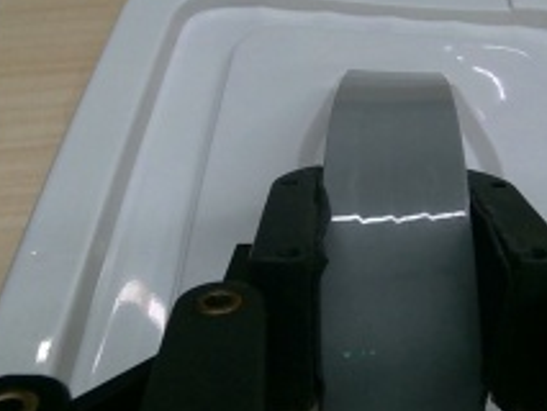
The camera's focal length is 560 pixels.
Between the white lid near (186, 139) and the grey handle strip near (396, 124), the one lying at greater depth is the white lid.
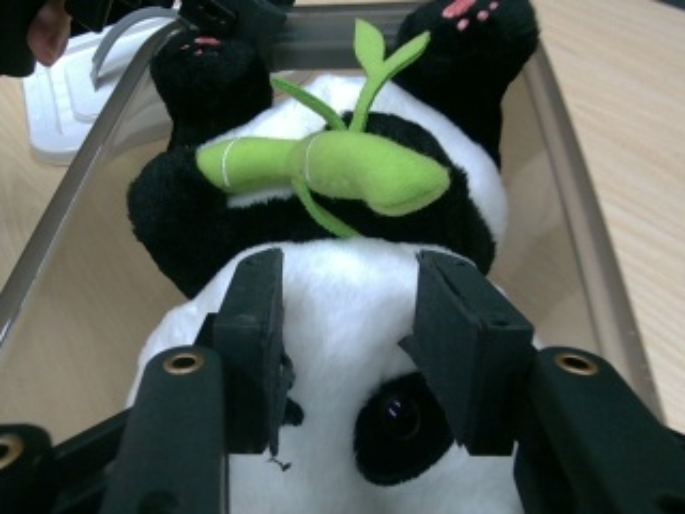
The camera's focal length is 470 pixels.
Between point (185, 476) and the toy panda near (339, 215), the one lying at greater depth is the toy panda near (339, 215).
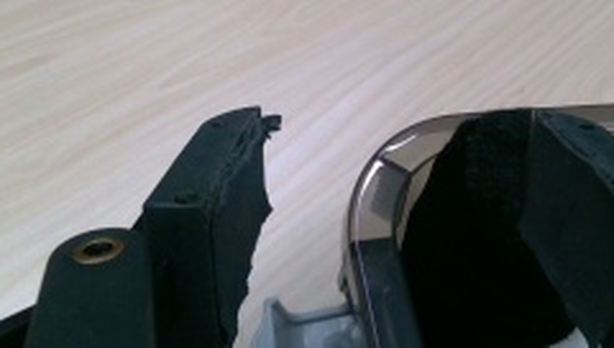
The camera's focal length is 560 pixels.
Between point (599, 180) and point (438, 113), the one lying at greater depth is point (438, 113).
